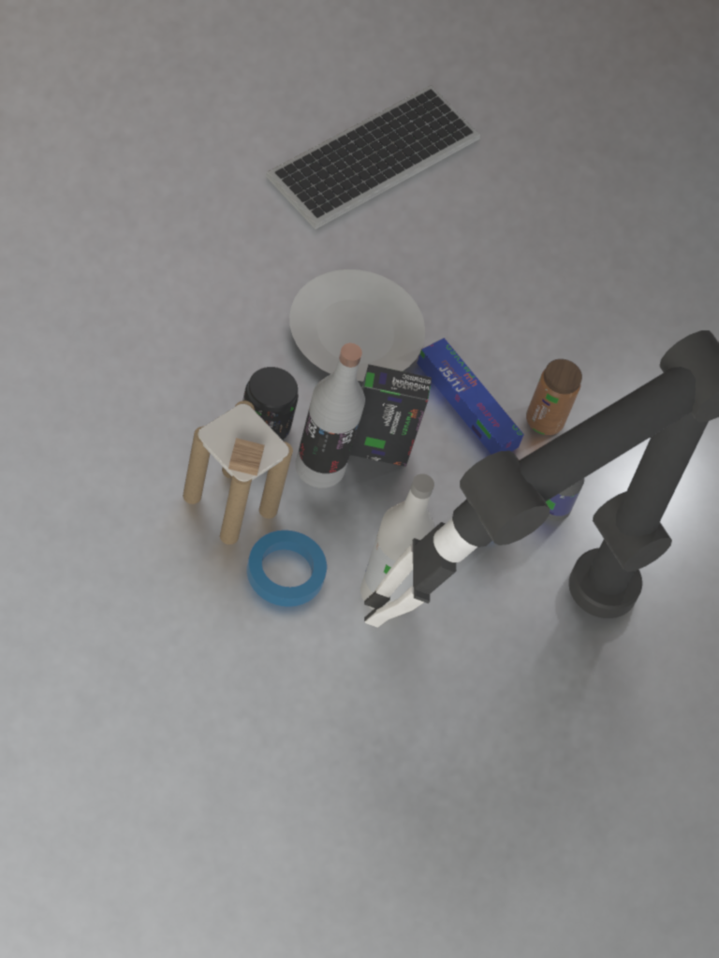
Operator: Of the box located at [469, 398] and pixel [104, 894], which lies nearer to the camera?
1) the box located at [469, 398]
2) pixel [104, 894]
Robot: 2
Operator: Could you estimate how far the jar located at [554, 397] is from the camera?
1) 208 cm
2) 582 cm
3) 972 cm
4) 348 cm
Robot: 4
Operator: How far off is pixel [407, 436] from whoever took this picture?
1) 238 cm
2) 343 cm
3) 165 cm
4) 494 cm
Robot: 2
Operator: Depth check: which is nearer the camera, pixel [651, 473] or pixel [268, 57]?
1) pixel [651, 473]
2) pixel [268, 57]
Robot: 1
